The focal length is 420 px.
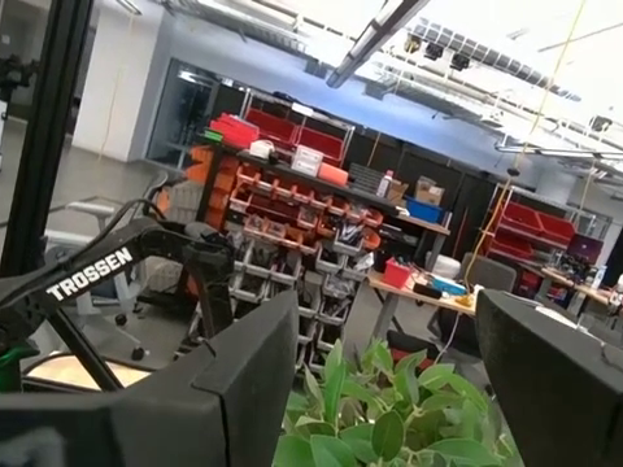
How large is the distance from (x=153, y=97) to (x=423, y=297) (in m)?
4.290

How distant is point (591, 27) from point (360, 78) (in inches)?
95.37

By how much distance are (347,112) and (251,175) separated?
302.8 cm

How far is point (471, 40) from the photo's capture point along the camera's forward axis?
3.875 meters

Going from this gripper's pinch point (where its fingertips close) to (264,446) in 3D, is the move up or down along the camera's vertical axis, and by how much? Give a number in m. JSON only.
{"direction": "down", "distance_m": 0.021}

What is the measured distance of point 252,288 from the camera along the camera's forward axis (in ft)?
7.893

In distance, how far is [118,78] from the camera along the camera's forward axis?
16.928 feet

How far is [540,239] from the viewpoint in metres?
4.748

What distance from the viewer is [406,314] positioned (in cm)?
357.0

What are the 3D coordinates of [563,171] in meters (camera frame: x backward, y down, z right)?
(-4.850, -0.750, 3.068)

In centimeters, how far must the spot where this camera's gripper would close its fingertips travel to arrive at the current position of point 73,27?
64.9

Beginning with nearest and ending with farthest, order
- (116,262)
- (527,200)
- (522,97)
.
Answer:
(116,262), (522,97), (527,200)

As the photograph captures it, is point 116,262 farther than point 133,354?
No

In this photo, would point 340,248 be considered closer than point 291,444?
No

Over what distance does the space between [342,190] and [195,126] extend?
3536 mm

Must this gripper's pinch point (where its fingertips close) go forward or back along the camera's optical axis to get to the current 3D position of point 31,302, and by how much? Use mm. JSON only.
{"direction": "forward", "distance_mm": 378}

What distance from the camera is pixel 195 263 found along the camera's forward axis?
563mm

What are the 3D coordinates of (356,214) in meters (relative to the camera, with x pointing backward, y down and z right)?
(-2.296, -0.103, 0.250)

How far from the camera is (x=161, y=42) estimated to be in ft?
16.884

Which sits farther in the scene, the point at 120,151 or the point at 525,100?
the point at 120,151

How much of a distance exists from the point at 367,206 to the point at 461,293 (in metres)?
0.858

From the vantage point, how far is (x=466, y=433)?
10.21 inches

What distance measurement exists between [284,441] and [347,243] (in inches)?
81.35

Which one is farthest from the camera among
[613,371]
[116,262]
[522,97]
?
[522,97]

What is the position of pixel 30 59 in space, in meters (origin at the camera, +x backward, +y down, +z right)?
(-4.097, -1.619, -2.591)

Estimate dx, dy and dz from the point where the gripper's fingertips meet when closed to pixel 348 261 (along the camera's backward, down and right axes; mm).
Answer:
(-2229, 136, 192)

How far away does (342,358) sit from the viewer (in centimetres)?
30.3
